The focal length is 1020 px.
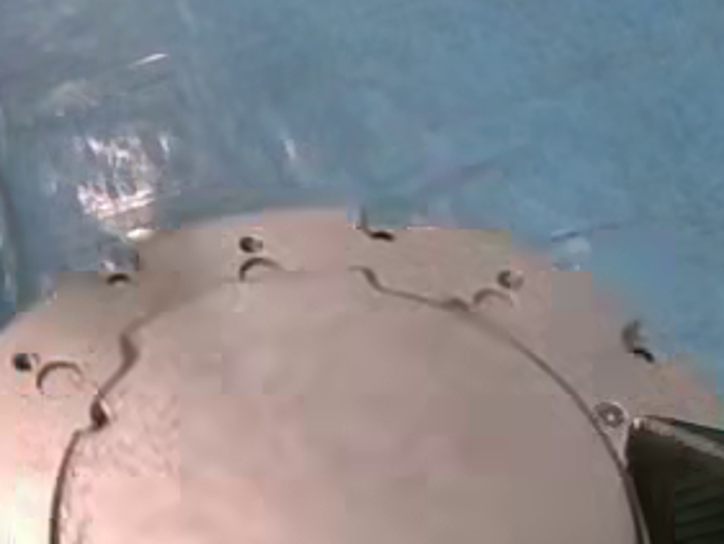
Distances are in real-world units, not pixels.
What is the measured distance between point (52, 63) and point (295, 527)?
159 mm

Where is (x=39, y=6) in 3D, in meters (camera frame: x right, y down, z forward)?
(-0.074, -0.062, 0.232)

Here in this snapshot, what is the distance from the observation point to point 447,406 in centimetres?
10.1

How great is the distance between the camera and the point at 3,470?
3.73 inches

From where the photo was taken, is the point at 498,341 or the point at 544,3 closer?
the point at 498,341

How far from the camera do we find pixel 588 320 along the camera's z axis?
11.6 cm

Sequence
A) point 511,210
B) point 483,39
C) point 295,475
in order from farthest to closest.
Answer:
point 483,39
point 511,210
point 295,475

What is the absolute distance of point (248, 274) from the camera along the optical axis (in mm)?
114

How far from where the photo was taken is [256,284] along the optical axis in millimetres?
108

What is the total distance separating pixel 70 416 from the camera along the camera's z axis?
3.88 inches

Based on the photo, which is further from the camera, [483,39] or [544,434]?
[483,39]

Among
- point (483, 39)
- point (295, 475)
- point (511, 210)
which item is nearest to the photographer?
point (295, 475)

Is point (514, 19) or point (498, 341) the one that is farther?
point (514, 19)

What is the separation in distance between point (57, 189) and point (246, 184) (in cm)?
3.7

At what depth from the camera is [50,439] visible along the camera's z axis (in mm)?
97

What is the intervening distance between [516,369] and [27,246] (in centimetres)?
11.4

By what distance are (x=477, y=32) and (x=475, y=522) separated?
0.143 meters

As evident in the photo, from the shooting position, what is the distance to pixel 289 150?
0.651 ft

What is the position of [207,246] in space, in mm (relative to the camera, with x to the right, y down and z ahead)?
(-18, -3, 117)

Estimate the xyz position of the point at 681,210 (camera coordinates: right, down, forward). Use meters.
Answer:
(0.052, -0.010, 0.185)

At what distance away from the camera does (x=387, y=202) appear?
0.621 feet

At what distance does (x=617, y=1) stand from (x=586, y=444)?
141 millimetres

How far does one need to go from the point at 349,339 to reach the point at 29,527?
0.120 feet
